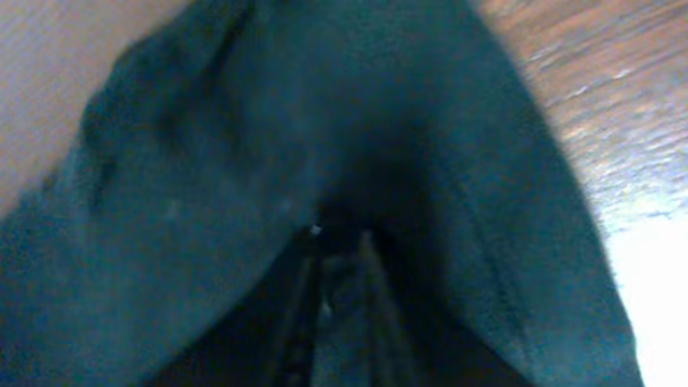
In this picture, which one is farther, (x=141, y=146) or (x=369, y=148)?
(x=141, y=146)

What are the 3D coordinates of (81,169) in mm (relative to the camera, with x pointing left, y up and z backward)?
(91, 8, -121)

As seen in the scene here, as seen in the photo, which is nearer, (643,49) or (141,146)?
(643,49)

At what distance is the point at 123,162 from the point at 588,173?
0.13 meters

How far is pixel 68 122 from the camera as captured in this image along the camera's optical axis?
0.401 feet

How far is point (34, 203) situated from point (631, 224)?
0.19 m

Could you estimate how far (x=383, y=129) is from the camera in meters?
0.09

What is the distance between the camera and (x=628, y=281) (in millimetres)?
75

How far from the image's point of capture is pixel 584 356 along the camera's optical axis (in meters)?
0.08

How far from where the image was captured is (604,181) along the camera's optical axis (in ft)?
0.24

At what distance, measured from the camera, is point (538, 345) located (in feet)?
0.27

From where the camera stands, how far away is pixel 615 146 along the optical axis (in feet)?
0.24

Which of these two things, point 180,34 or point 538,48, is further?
point 180,34

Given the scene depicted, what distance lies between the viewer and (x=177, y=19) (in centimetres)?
9.9

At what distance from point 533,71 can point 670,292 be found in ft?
0.18

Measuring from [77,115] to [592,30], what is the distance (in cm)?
15.1

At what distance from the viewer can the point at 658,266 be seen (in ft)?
0.24

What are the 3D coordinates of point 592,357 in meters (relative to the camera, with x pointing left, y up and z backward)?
(-0.057, -0.037, -0.078)

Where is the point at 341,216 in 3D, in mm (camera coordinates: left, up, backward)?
(0, -7, -96)

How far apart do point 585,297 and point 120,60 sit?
0.14 metres

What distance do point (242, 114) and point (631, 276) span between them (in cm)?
10.1
